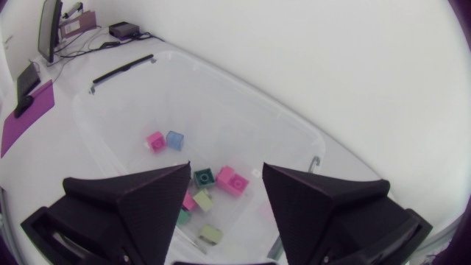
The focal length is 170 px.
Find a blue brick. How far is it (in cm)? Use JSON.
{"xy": [175, 138], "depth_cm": 31.0}
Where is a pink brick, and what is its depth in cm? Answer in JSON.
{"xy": [155, 140], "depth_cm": 29.6}
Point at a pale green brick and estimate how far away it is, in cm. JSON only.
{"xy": [210, 234], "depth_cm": 22.5}
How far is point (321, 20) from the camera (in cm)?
31.6
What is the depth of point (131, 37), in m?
0.683
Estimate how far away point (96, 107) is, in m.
0.356
